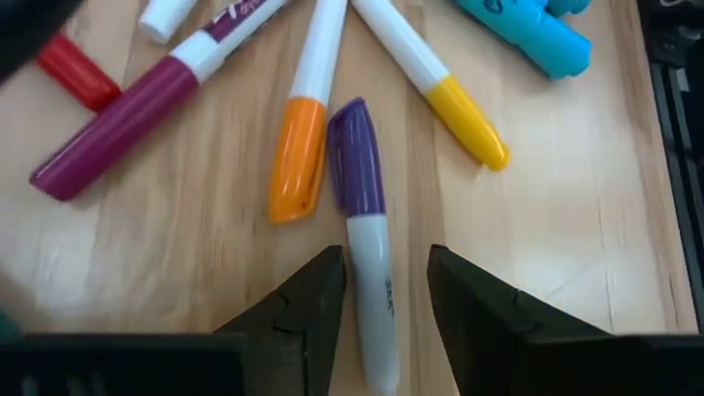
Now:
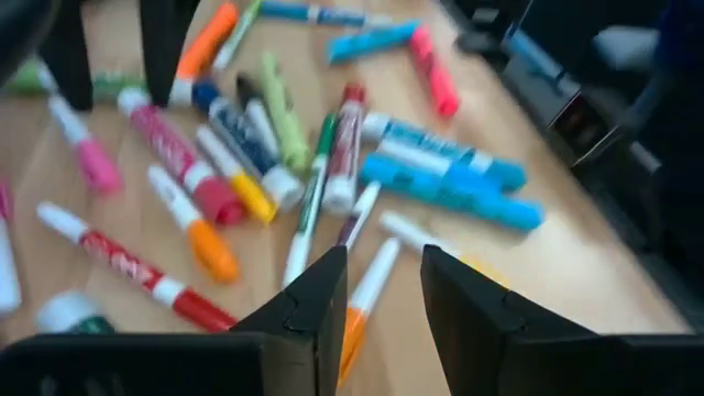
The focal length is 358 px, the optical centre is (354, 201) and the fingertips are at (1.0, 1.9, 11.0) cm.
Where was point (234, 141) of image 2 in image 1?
out of view
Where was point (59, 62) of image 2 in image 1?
out of view
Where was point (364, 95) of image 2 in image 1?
out of view
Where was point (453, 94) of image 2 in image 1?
out of view
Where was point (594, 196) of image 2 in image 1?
[655, 69]
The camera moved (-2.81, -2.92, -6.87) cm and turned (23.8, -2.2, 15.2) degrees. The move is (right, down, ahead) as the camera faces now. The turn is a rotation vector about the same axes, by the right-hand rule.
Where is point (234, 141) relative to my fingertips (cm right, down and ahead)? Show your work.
Same point in image 1: out of view, so can't triangulate
Estimated depth ≈ 22.1 cm
Right of the camera = (x − centre x) × depth ÷ focal length = (234 − 354) × 22.1 ÷ 358 = -7.4 cm
Down from the camera = (y − centre y) × depth ÷ focal length = (141 − 201) × 22.1 ÷ 358 = -3.7 cm
From the fingertips = (right, down, depth) − fingertips = (-7.4, -3.7, 22.1) − (1.0, 1.9, 11.0) = (-8.4, -5.6, 11.1) cm
Is that point where the fingertips would close? no
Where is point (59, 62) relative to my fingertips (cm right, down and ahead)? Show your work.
Same point in image 1: out of view, so can't triangulate
Estimated depth ≈ 14.0 cm
Right of the camera ≈ -11.7 cm
Down from the camera ≈ -5.5 cm
From the fingertips = (right, down, depth) − fingertips = (-11.7, -5.5, 14.0) − (1.0, 1.9, 11.0) = (-12.7, -7.4, 3.0) cm
Is that point where the fingertips would close? no
